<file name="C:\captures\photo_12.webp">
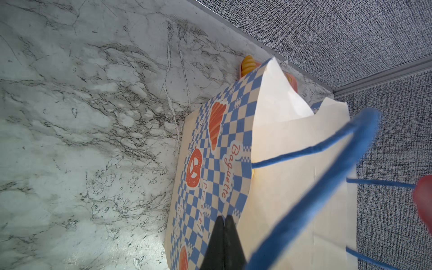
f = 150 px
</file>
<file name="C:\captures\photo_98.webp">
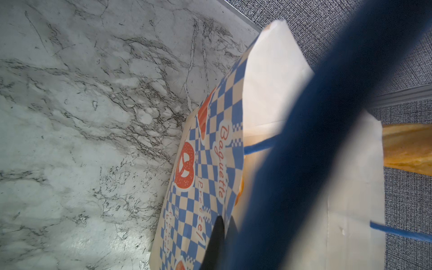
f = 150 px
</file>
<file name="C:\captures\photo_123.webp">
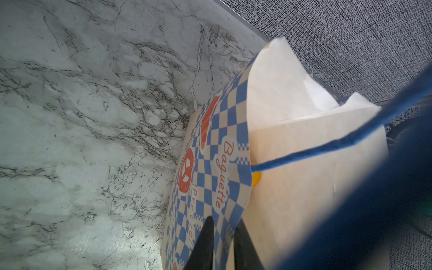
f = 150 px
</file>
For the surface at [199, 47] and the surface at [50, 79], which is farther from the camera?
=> surface at [199, 47]
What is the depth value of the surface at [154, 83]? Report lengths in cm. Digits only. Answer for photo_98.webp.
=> 30.9
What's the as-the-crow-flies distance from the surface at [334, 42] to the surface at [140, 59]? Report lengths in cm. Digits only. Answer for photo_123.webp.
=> 53.9
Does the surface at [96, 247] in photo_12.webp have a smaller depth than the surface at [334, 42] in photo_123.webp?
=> Yes
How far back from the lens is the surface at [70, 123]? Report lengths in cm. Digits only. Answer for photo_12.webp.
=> 26.7
